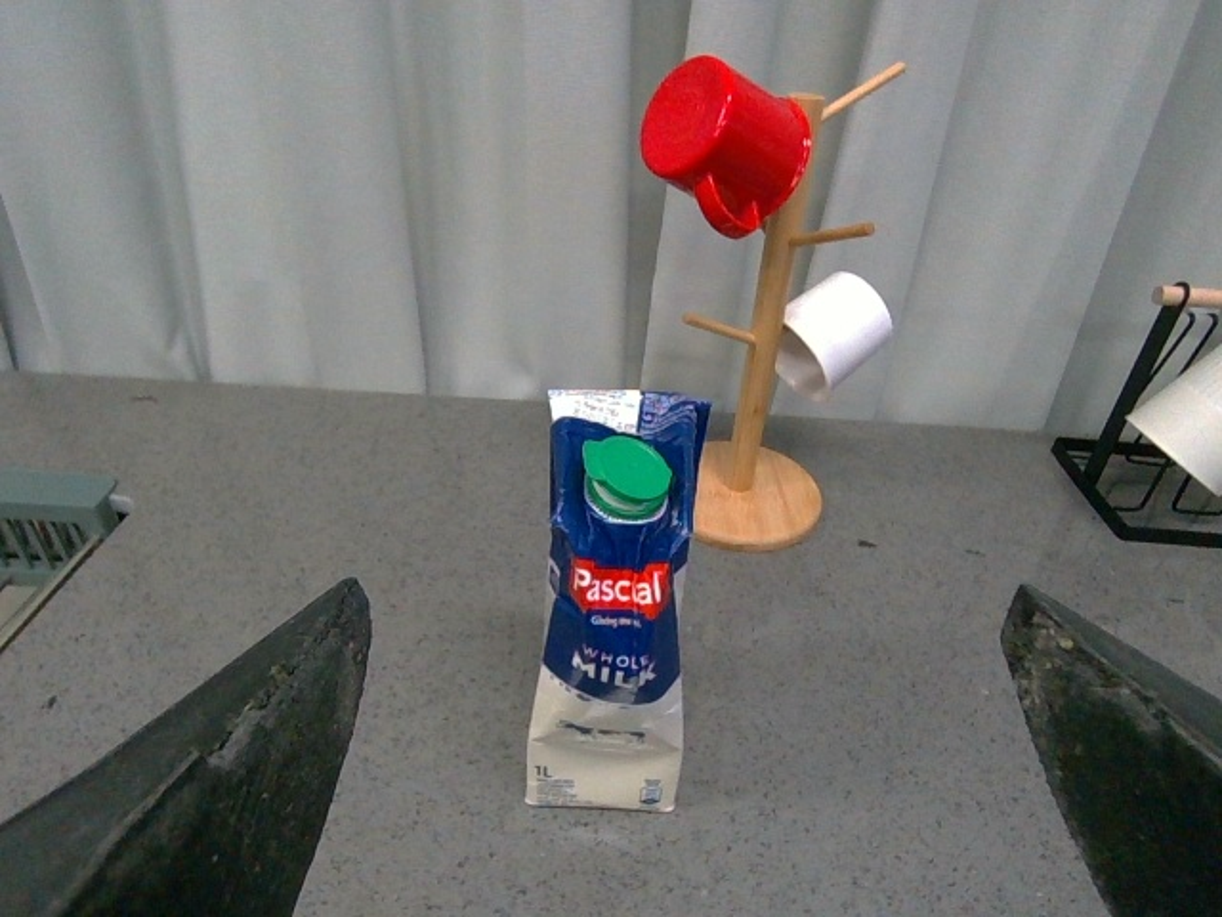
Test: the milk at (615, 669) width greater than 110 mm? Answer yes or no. No.
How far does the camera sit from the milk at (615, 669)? 28.9 cm.
